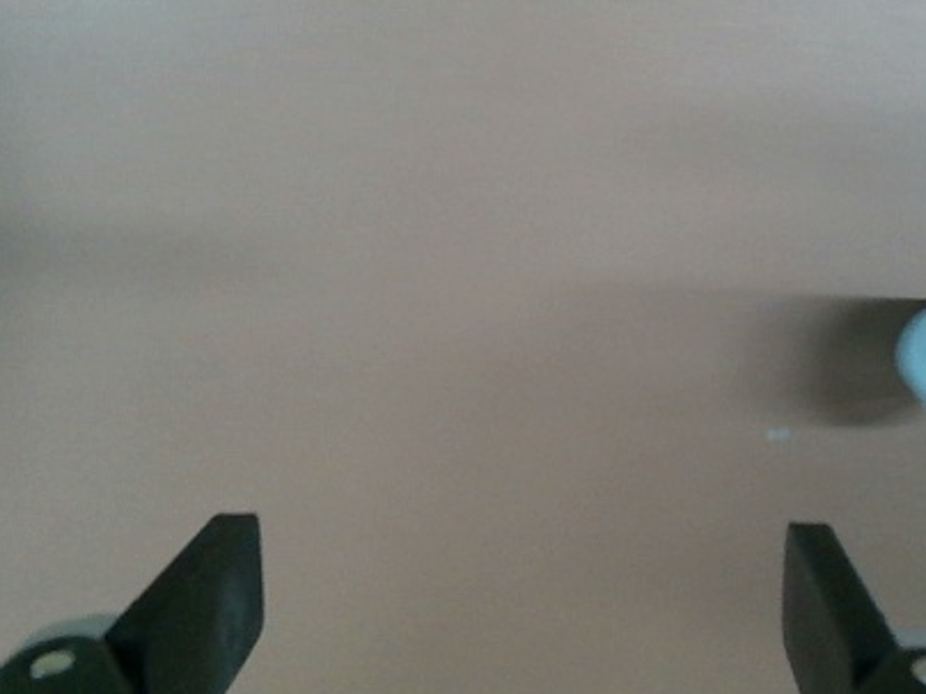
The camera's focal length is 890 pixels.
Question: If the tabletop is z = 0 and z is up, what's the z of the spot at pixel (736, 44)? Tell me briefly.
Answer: Its height is 0.000 m.

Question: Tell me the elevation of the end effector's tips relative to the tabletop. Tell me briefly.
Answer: The drop is 0.305 m.

